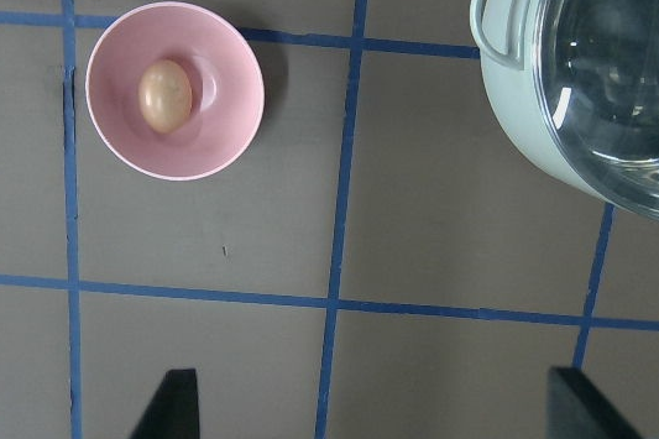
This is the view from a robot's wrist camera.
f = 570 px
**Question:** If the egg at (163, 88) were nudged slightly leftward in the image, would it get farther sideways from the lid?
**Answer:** yes

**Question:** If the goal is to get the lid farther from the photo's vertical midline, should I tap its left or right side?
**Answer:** left

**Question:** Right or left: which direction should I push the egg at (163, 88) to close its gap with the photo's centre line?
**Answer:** right

